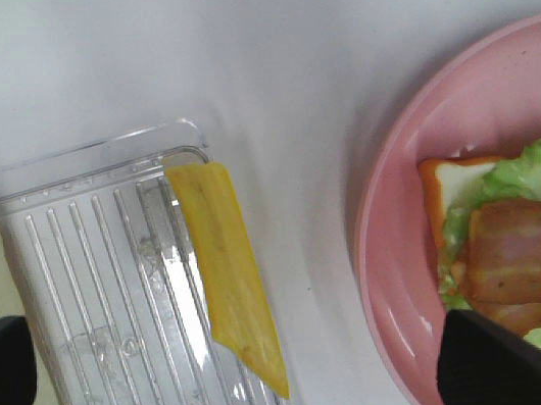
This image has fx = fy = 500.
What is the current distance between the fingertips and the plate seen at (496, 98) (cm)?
18.8 cm

